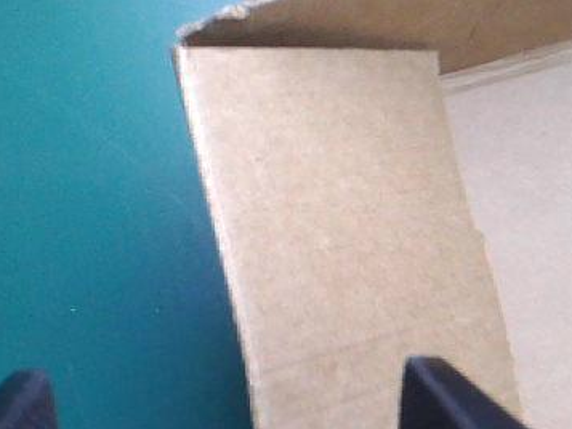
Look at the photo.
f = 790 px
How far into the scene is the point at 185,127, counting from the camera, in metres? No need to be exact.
About 0.30 m.
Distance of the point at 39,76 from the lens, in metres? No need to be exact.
About 0.31 m.
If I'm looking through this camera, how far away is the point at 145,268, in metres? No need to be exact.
About 0.30 m.
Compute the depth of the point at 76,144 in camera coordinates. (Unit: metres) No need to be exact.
About 0.31 m.
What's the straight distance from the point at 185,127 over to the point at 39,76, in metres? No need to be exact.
About 0.06 m.
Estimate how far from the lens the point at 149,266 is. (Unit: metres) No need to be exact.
About 0.30 m.
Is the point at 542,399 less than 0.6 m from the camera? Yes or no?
Yes.
